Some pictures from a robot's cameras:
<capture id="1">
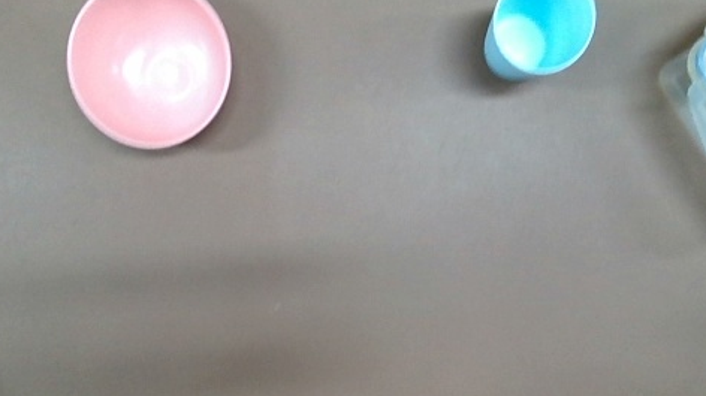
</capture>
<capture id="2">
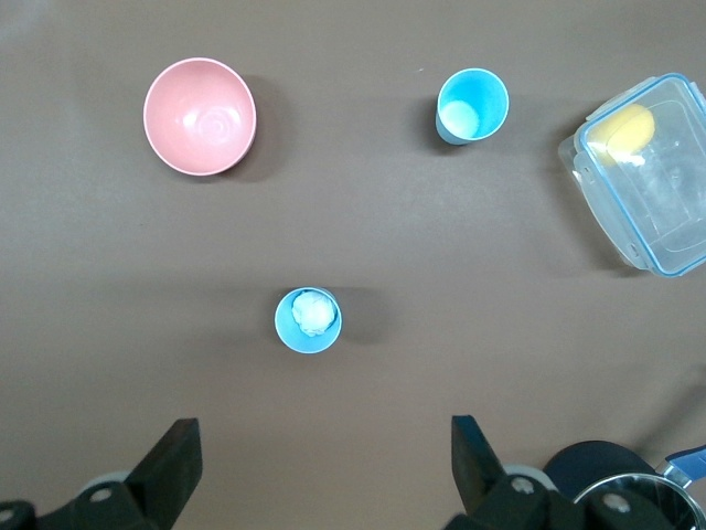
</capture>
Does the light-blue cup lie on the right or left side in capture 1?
right
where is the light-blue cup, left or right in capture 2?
right
